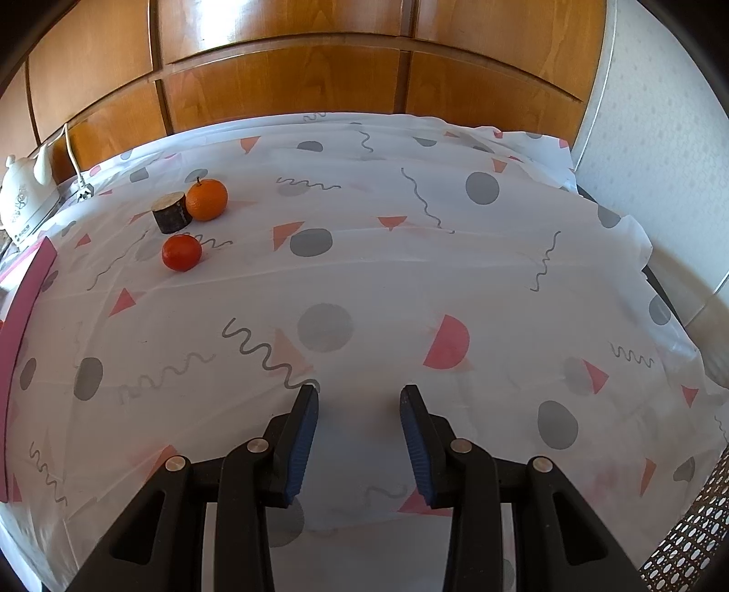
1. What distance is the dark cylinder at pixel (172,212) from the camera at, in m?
0.193m
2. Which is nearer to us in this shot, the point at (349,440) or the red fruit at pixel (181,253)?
The point at (349,440)
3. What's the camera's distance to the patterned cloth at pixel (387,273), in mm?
180mm
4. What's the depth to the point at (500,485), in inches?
2.5in
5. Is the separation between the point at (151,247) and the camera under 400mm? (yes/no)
Yes
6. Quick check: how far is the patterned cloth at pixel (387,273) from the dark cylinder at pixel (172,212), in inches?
7.6in
